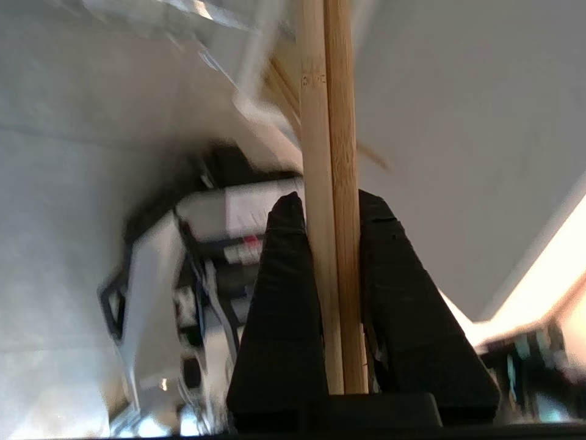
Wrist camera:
The depth of the point at x=152, y=146 is 87.3 cm.
The distance from the camera to the point at x=252, y=87 is 29.3 cm.
Along the camera's viewing axis, the point at x=38, y=386 is 113.4 cm out.
In this photo, of the point at x=27, y=325 and the point at x=195, y=93, the more distant one is the point at x=27, y=325.
Of the point at x=159, y=399 and the point at x=340, y=45, nearest the camera position is the point at x=340, y=45.
The actual distance between the point at x=340, y=45 and the point at x=27, y=325 is close to 119.0 cm.
